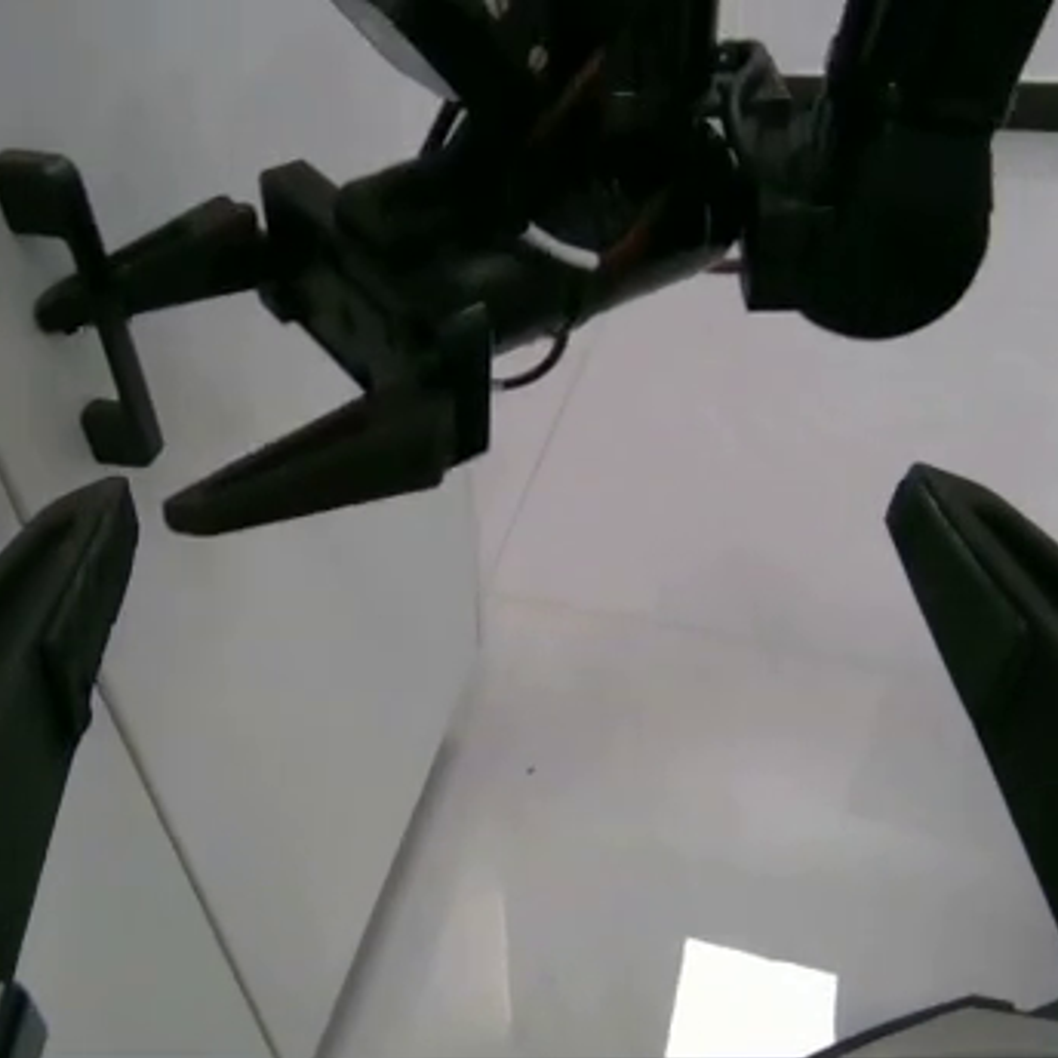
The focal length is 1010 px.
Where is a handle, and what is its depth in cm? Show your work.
Pixel: (189, 262)
Edges: (39, 319), (264, 246)
Span in the image = sqrt((264 - 39)^2 + (319 - 246)^2) = 237 px
Actual span: about 7.5 cm
Distance from the camera = focal length * actual span / span in the image = 1010 * 7.5 / 237 = 32.0 cm
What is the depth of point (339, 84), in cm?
49.3
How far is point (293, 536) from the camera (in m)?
0.53
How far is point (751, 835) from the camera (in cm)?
86.6
